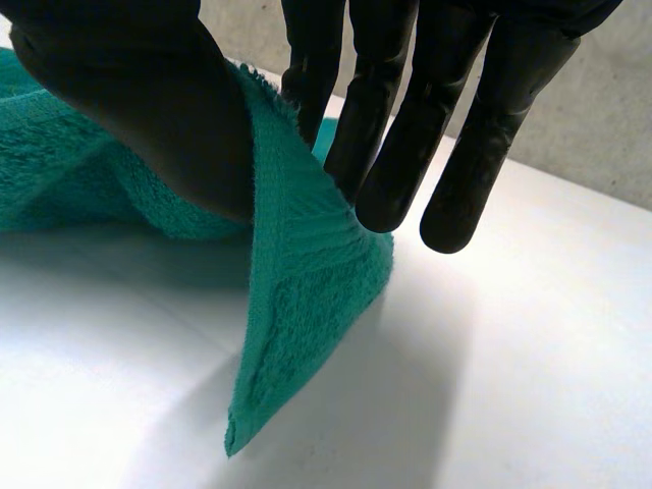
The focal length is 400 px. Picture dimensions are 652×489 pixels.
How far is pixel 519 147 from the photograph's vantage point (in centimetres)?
57.9

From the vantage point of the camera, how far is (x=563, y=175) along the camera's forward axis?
0.565 m

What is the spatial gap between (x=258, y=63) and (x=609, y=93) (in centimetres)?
55.4

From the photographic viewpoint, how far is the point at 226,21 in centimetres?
73.6

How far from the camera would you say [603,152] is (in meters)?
0.532

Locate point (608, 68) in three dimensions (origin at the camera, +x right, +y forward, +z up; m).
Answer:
(0.359, 0.498, 0.216)

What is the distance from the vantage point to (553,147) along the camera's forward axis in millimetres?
558

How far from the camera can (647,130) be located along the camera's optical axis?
0.502 meters

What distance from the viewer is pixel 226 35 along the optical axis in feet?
2.452

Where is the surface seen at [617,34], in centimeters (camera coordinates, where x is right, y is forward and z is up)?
(35.7, 48.1, 25.1)

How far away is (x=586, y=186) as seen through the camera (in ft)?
1.819

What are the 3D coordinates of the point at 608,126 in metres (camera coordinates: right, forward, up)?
(0.374, 0.520, 0.150)

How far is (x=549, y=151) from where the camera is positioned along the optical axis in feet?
1.846
